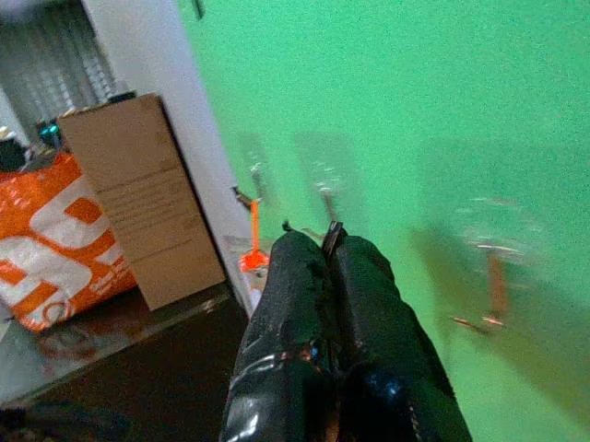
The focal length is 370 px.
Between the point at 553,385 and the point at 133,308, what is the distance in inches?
34.05

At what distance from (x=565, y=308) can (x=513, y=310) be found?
0.050ft

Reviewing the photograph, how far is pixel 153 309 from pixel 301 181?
27.55 inches

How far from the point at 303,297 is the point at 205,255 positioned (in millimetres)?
759

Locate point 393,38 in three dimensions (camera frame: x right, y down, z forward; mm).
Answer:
(29, -52, 109)

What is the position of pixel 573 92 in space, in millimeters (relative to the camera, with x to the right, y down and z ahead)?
(54, -24, 72)

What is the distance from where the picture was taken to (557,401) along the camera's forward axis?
106 mm

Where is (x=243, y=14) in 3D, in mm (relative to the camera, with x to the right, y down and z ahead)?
(-27, -108, 199)

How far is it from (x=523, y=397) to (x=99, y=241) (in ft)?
2.87

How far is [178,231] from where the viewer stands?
30.39 inches

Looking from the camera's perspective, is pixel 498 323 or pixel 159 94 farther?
pixel 159 94

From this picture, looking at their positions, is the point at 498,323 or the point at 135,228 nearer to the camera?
the point at 498,323

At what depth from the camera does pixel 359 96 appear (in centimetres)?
13.4

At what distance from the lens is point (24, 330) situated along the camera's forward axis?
2.925ft

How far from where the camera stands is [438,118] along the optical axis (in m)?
0.10

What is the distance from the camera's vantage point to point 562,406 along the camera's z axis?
10.5 cm

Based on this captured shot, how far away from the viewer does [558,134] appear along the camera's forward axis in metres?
0.08

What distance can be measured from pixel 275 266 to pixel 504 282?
2.68 inches

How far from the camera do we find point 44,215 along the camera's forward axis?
784 mm

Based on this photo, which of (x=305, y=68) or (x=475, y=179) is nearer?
(x=475, y=179)

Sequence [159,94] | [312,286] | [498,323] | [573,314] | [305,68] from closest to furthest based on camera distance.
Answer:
[312,286], [573,314], [498,323], [305,68], [159,94]

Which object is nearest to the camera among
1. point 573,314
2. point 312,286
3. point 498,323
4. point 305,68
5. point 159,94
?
point 312,286

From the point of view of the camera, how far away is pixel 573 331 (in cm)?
9.4
